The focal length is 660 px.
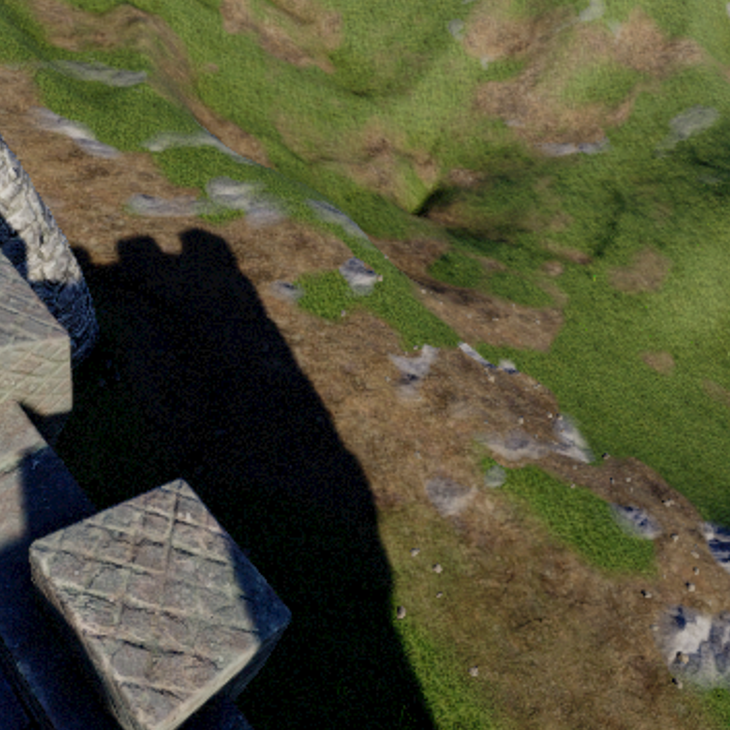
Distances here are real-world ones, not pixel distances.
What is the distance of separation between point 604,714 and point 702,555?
313 inches

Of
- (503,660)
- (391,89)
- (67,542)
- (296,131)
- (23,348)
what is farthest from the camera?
(391,89)

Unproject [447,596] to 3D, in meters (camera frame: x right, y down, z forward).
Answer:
(2.24, 6.30, 19.67)

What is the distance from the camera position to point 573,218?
3967 cm

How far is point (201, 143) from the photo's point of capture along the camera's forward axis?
29287 millimetres

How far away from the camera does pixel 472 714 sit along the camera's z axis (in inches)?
697

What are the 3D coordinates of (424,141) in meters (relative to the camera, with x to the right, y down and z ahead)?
(4.05, -15.59, 44.24)

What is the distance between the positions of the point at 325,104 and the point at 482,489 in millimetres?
28777

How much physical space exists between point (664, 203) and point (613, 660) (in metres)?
30.6

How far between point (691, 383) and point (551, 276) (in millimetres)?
8557

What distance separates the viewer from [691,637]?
21009 millimetres

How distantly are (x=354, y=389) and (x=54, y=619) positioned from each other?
1878cm

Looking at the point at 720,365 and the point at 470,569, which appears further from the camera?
the point at 720,365

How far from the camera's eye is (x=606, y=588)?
21376 millimetres

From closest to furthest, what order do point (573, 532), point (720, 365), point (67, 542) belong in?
point (67, 542), point (573, 532), point (720, 365)

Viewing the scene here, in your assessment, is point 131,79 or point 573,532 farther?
point 131,79

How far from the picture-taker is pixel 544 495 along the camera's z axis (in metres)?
23.1

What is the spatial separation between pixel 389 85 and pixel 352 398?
30.0 meters

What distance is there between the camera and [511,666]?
61.7 feet

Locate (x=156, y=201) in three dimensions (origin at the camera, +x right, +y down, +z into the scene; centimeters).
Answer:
(-857, -677, 2594)

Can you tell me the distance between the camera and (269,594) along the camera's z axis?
4.98 m

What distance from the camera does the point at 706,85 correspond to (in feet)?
153

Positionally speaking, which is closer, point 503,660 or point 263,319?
point 503,660
